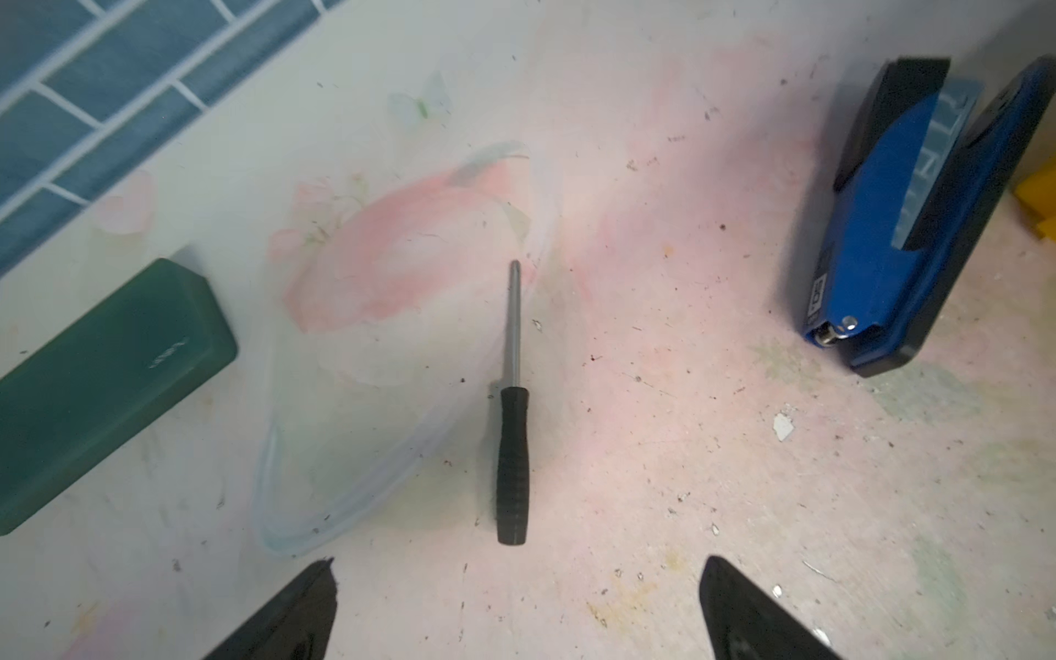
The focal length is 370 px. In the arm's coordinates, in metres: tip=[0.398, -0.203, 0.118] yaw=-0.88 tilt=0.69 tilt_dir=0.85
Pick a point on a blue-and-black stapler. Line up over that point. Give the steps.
Blue-and-black stapler: at (892, 228)
Going straight down, the gripper lands at: (539, 501)
Gap right in the image ≈ 0.168 m
Gap up in the image ≈ 0.119 m
Image right, in the arm's axes = (cos(yaw), sin(yaw)) = (cos(-0.88), sin(-0.88)) = (0.637, -0.771)
Image up, in the arm's axes = (-sin(yaw), cos(yaw)) = (0.771, 0.637)
Move = gap right * image right + gap up * image up = 0.168 * (0.637, -0.771) + 0.119 * (0.771, 0.637) = (0.199, -0.054) m
Goal = tip + move = (0.398, -0.203) + (0.199, -0.054) = (0.597, -0.257) m
Length of the move = sqrt(0.199^2 + (-0.054)^2) = 0.206 m
Lined up already (within 0.02 m)? 0.206 >= 0.02, so no
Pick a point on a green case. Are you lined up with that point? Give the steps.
Green case: at (103, 388)
Going straight down, the gripper lands at: (539, 501)
Gap right in the image ≈ -0.260 m
Gap up in the image ≈ 0.061 m
Image right, in the arm's axes = (cos(yaw), sin(yaw)) = (cos(-0.88), sin(-0.88)) = (0.637, -0.771)
Image up, in the arm's axes = (-sin(yaw), cos(yaw)) = (0.771, 0.637)
Move = gap right * image right + gap up * image up = -0.260 * (0.637, -0.771) + 0.061 * (0.771, 0.637) = (-0.119, 0.239) m
Goal = tip + move = (0.398, -0.203) + (-0.119, 0.239) = (0.279, 0.036) m
Length of the move = sqrt((-0.119)^2 + 0.239^2) = 0.267 m
Lined up (within 0.02 m)? 0.267 >= 0.02, so no
